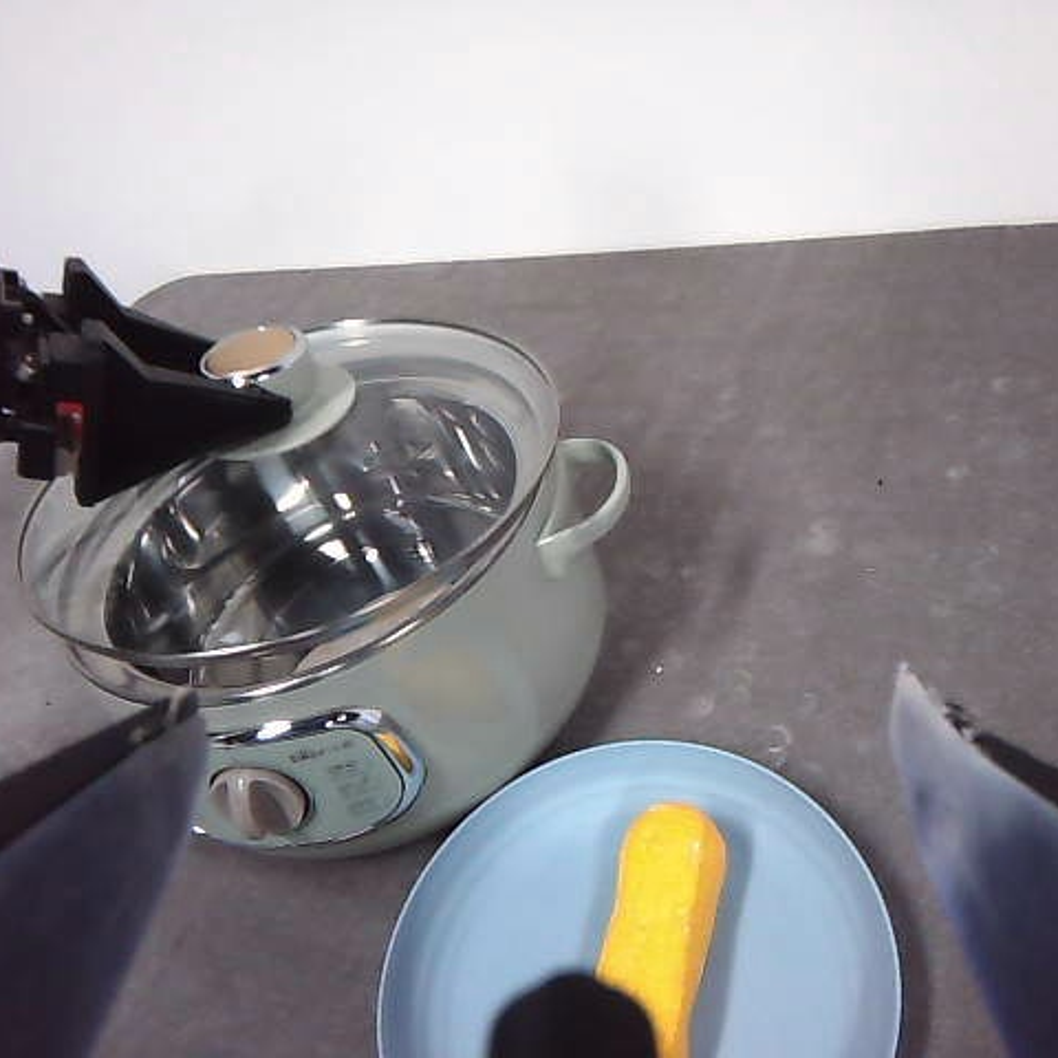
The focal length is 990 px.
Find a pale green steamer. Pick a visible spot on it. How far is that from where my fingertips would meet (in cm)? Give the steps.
Where the fingertips would meet: pixel (556, 717), depth ≈ 13.4 cm
Pale green steamer: pixel (477, 664), depth ≈ 41.2 cm
Ahead = object depth - fingertip depth = 41.2 - 13.4 = 27.8 cm
Right of the fingertips ≈ -3.3 cm
Down from the fingertips ≈ 3.2 cm
Straight-line distance = √(ahead² + right² + down²) = √(27.8² + (-3.3)² + 3.2²) = 28.2 cm
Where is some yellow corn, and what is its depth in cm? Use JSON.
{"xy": [662, 893], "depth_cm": 38.2}
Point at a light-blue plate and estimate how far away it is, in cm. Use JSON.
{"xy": [805, 929], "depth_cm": 39.3}
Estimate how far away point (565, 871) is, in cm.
43.7
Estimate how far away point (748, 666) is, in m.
0.501
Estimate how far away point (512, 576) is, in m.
0.414
